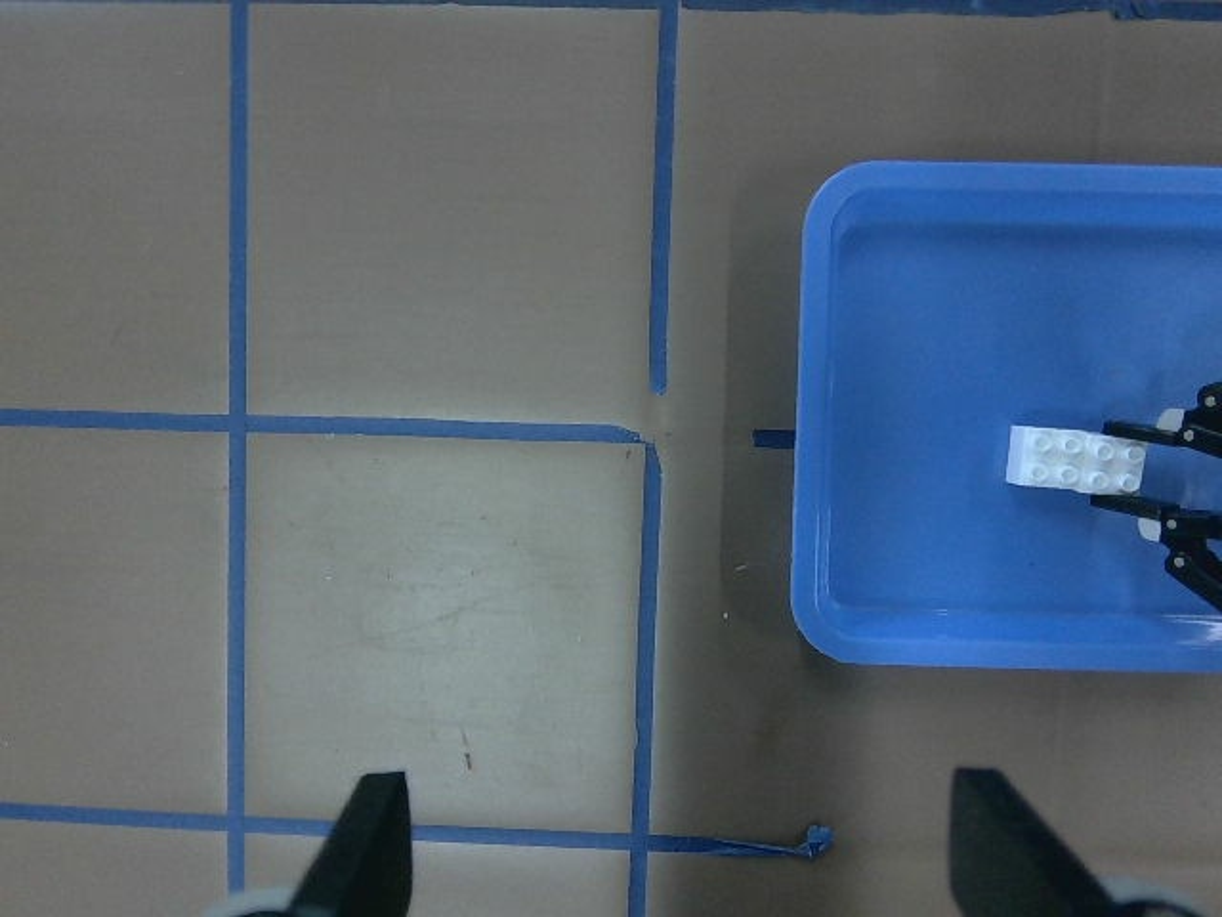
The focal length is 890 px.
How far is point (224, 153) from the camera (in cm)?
50.4
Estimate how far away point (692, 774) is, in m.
0.52
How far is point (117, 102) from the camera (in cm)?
50.4
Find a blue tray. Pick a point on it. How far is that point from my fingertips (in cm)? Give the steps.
Where the fingertips would meet: at (684, 779), depth ≈ 16.0 cm
Blue tray: at (982, 297), depth ≈ 49.2 cm
Forward = object depth - fingertip depth = 49.2 - 16.0 = 33.2 cm
Right of the fingertips ≈ 19.1 cm
Down from the fingertips ≈ -14.9 cm
Total distance = sqrt(forward^2 + right^2 + down^2) = sqrt(33.2^2 + 19.1^2 + (-14.9)^2) = 41.1 cm
